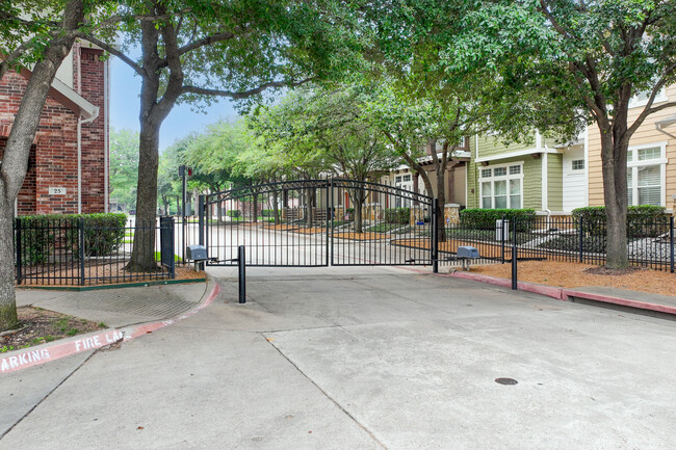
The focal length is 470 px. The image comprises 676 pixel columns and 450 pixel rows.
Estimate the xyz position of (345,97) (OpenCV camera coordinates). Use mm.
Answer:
(303, -4971, 18078)

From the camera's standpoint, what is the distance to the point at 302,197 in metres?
44.5

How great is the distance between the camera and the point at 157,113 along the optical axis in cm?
1086

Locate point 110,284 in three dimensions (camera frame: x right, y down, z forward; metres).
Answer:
(-4.55, 1.19, 9.32)

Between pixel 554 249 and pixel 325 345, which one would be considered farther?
pixel 554 249

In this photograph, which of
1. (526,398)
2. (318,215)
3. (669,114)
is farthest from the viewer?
(318,215)

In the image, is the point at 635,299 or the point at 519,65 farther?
the point at 519,65

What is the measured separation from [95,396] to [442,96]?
1285 centimetres

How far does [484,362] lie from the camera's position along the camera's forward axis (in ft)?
17.1

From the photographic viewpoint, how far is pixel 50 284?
30.4 feet

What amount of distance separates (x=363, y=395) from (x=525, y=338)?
3.12m

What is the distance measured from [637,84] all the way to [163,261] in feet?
40.2

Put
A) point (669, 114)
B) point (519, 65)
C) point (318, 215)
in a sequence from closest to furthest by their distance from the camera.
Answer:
point (519, 65)
point (669, 114)
point (318, 215)

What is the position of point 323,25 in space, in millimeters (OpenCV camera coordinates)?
(-291, -4138, 9641)

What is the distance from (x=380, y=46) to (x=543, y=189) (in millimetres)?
15525

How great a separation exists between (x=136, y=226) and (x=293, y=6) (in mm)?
5969

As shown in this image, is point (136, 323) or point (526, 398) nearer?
point (526, 398)

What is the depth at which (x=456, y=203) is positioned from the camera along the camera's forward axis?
29.5 m

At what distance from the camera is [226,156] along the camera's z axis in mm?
35000

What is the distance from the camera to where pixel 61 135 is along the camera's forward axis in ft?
44.7

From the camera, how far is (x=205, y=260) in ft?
35.2

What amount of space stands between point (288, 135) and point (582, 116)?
1099 centimetres

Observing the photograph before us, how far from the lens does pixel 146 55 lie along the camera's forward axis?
11.2 metres
